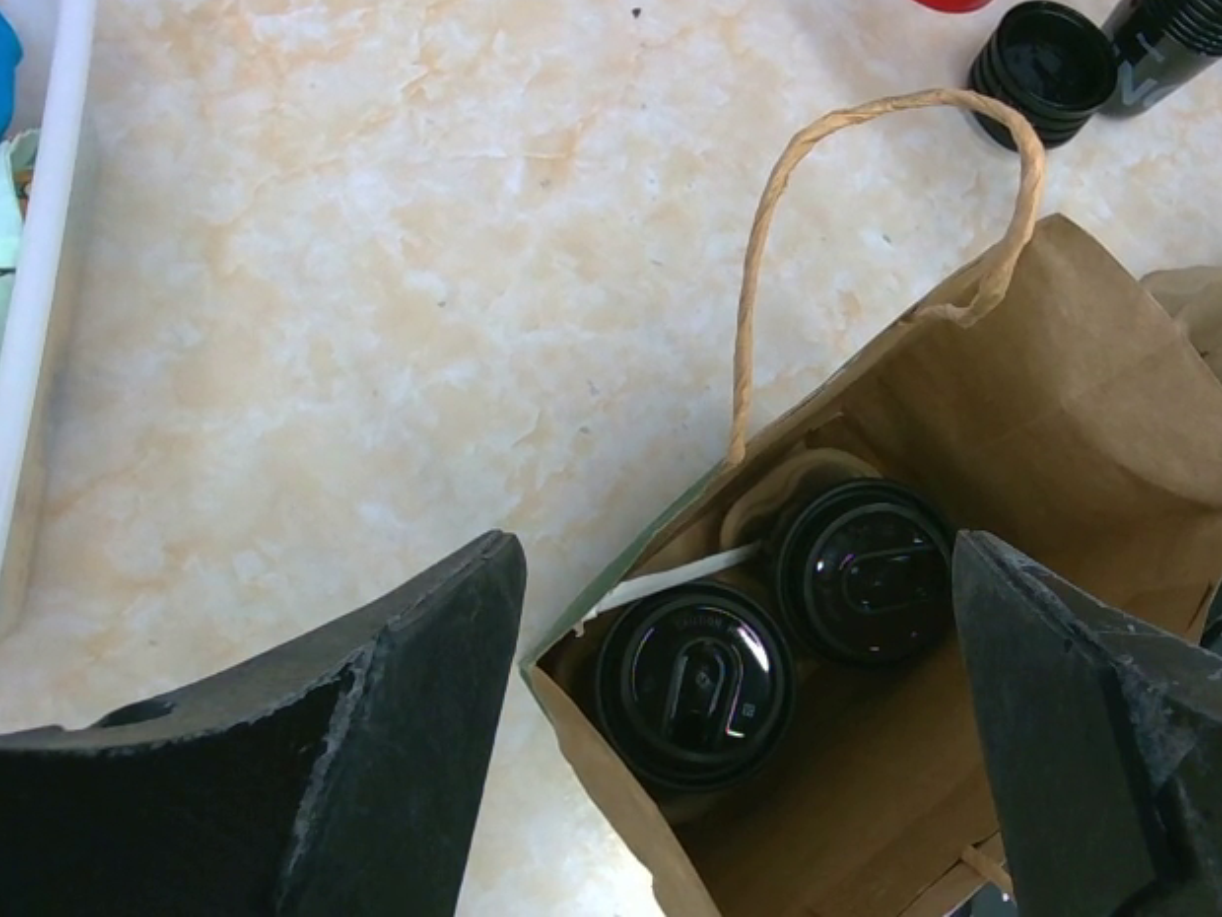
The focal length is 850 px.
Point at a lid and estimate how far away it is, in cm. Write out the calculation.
Location: (694, 661)
Edge pixels: (694, 584), (694, 789)
Apparent size = 789 − 584 = 205 px
Actual size ≈ 8.3 cm
Depth = focal length × actual size / apparent size = 850 × 8.3 / 205 = 34.4 cm
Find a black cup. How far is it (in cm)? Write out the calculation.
Location: (1043, 68)
Edge pixels: (997, 28), (1098, 107)
Apparent size = √((1098 − 997)² + (107 − 28)²) = 128 px
Actual size ≈ 8.6 cm
Depth = focal length × actual size / apparent size = 850 × 8.6 / 128 = 57.1 cm
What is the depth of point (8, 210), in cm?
35.6
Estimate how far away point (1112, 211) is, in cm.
62.3
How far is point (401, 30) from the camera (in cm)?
52.6
